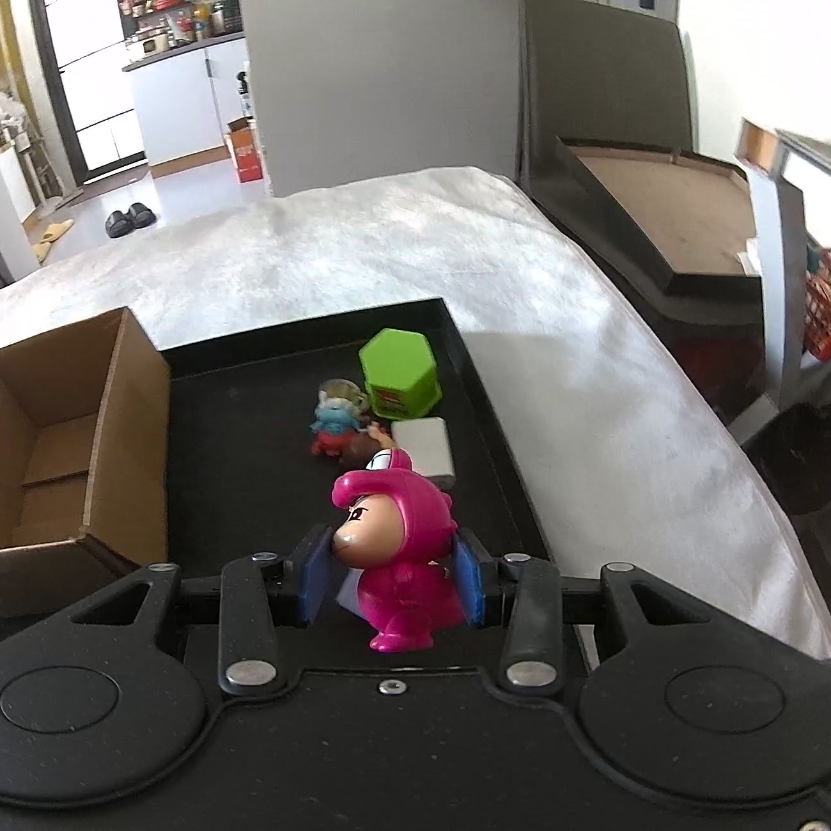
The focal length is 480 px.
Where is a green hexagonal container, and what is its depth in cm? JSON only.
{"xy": [399, 374], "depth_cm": 30.9}
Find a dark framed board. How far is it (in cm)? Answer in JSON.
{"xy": [668, 211], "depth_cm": 53.6}
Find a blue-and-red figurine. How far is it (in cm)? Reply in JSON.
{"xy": [331, 424], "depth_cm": 32.2}
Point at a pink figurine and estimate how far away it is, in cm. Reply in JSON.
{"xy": [396, 550], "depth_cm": 12.1}
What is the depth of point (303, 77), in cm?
119.9
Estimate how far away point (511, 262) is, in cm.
48.3
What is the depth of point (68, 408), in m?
0.345
